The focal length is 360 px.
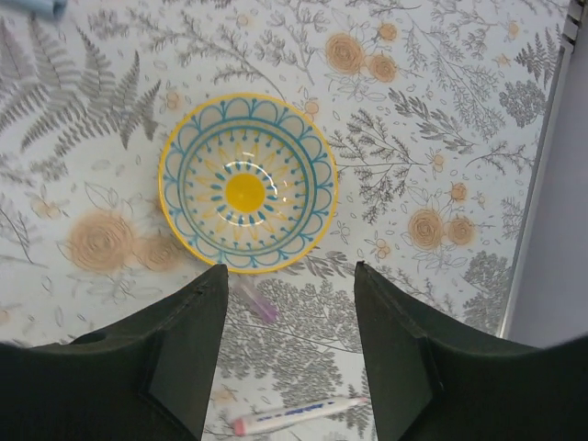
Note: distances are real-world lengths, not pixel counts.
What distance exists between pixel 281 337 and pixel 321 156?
0.148 metres

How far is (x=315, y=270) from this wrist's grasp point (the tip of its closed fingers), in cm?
16.1

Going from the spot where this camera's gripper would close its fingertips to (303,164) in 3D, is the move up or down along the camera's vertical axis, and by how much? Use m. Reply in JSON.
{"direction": "up", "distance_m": 0.065}

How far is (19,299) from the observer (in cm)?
24.2

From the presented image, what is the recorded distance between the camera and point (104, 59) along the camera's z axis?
0.888 ft

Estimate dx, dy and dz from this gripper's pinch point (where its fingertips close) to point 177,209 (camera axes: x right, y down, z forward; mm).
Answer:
(-75, -29, 86)

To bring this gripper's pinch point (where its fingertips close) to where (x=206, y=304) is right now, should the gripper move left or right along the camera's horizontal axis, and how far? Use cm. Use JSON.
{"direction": "left", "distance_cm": 2.5}

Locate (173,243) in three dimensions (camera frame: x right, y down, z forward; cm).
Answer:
(-9.2, 1.4, 27.5)

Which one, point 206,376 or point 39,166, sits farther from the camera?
point 39,166

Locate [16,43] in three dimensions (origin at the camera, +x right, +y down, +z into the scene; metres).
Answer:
(-0.197, -0.128, 0.254)

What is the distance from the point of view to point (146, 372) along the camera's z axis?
0.066 metres

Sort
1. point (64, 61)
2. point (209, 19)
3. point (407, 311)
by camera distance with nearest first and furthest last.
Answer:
point (407, 311)
point (64, 61)
point (209, 19)

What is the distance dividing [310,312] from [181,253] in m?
0.116

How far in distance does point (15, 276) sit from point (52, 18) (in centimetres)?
18.7

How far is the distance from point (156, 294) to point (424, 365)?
240 mm

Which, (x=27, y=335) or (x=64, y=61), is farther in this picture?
(x=64, y=61)

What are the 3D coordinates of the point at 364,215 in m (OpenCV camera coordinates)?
(0.063, -0.008, 0.326)

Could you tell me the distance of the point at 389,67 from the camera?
13.71 inches

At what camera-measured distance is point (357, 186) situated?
32.7 centimetres

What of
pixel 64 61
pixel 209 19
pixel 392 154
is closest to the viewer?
pixel 64 61

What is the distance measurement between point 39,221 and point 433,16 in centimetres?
40.6

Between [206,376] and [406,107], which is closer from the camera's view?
[206,376]

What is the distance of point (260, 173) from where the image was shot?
0.947 feet

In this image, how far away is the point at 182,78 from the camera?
0.942 feet

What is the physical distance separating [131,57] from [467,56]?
0.330 meters

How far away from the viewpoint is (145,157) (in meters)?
0.274

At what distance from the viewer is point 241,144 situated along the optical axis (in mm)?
281
